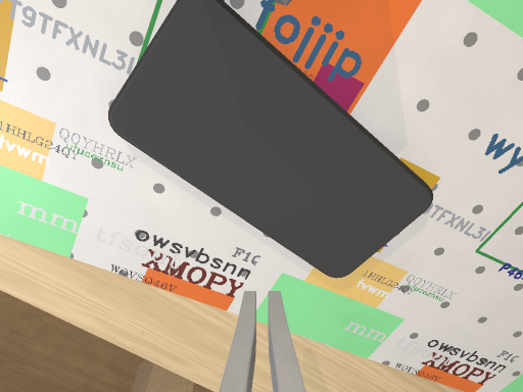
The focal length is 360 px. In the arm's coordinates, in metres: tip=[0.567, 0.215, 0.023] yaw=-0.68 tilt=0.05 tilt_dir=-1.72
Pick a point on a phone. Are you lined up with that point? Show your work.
Phone: at (265, 140)
Where the gripper would land: (260, 248)
Error right in the image ≈ 0.002 m
Error up in the image ≈ 0.064 m
Image right, in the arm's axes = (cos(yaw), sin(yaw)) = (cos(-0.68), sin(-0.68)) = (0.778, -0.629)
Image up, in the arm's axes = (-sin(yaw), cos(yaw)) = (0.629, 0.778)
Move = error right × image right + error up × image up = 0.002 × (0.778, -0.629) + 0.064 × (0.629, 0.778) = (0.042, 0.049) m
New position = tip + move = (0.567, 0.215) + (0.042, 0.049) = (0.609, 0.264) m
Distance to move = √(0.042² + 0.049²) = 0.065 m
Lined up (within 0.02 m)? 0.065 ≥ 0.02, so no
